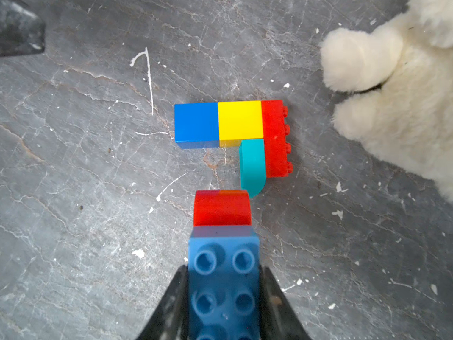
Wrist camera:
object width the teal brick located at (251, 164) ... 22 mm
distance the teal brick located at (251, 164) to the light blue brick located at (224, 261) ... 96 mm
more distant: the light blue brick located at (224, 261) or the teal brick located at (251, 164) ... the teal brick
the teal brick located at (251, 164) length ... 45 mm
